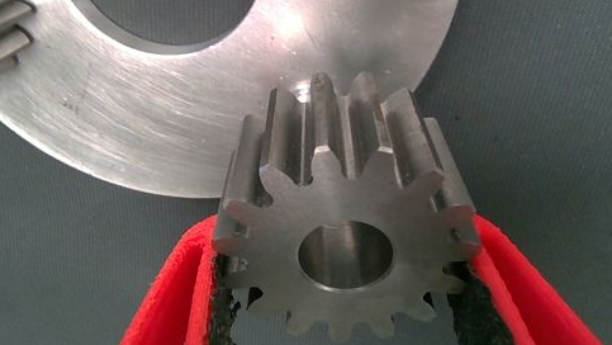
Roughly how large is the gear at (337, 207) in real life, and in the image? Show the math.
Real size ≈ 3.8 cm
Edges: (219, 207), (473, 207)
Apparent size = 473 - 219 = 254 px
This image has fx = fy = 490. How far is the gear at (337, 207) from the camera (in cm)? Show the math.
Distance = focal length · real size / apparent size = 490 · 3.8 / 254 = 7.3 cm
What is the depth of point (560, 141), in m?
0.128
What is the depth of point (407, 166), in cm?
7.4
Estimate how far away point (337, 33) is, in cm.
11.4
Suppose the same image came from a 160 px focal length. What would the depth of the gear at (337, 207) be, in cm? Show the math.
Distance = focal length · real size / apparent size = 160 · 3.8 / 254 = 2.4 cm
